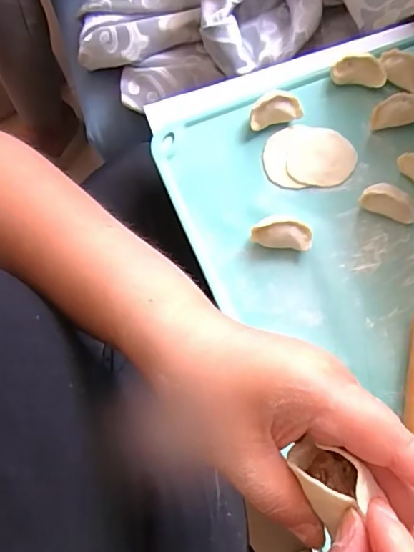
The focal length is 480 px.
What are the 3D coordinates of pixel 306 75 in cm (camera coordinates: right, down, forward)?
(10.6, -20.9, 51.7)

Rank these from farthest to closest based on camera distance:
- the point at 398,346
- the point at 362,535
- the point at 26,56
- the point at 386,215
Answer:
the point at 26,56
the point at 386,215
the point at 398,346
the point at 362,535

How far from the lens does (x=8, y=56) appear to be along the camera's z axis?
0.87 meters

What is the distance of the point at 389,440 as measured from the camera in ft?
0.53

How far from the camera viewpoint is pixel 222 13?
610 mm

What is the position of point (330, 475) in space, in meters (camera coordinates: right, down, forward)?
(0.048, 0.078, 0.177)

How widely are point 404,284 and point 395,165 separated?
0.414 feet

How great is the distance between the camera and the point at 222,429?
0.584 feet

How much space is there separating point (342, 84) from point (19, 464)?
0.47 meters

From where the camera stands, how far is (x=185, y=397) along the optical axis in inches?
7.34

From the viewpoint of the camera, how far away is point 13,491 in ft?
0.58

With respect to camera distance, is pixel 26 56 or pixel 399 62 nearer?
pixel 399 62

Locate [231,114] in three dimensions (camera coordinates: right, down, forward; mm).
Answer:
(26, -163, 503)

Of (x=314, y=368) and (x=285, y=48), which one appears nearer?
(x=314, y=368)

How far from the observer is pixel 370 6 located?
563mm

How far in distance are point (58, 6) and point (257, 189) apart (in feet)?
2.31

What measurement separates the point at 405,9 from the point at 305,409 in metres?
0.53

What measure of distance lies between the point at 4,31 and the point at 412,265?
2.524 feet

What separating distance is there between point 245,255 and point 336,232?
0.09 metres

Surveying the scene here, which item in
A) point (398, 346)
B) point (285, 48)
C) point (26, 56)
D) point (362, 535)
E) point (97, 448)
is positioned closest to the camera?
point (362, 535)

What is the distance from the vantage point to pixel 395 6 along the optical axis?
0.55 meters

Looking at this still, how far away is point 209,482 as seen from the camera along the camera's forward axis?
0.34 m

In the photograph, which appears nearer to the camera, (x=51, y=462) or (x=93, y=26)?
(x=51, y=462)
